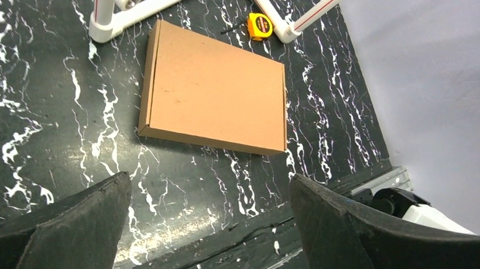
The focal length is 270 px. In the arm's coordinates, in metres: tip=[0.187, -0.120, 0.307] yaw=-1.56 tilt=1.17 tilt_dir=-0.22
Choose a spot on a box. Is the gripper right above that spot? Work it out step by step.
Box: pixel (213, 103)
Spot straight below the gripper: (117, 197)
Gap right in the picture: about 0.130 m
Gap up in the picture: about 0.156 m
Picture right, in the arm's axes = (cos(yaw), sin(yaw)) = (cos(-1.56), sin(-1.56)) = (0.011, -1.000)
Picture up, in the arm's axes = (-sin(yaw), cos(yaw)) = (1.000, 0.011)
Move = gap right * picture right + gap up * picture up = 0.130 * (0.011, -1.000) + 0.156 * (1.000, 0.011) = (0.157, -0.128) m
Target = tip + move = (0.187, -0.120) + (0.157, -0.128) = (0.344, -0.248) m
Length of the move = sqrt(0.157^2 + (-0.128)^2) = 0.203 m
Lined up (within 0.02 m)? 0.203 >= 0.02, so no
